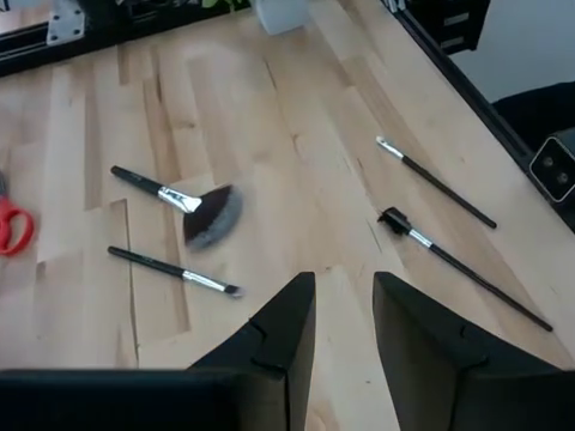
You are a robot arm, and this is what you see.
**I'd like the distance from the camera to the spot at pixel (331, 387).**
Depth: 27.0 cm.

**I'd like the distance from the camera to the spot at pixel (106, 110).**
Depth: 47.3 cm.

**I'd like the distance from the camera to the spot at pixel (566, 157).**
Depth: 28.4 cm.

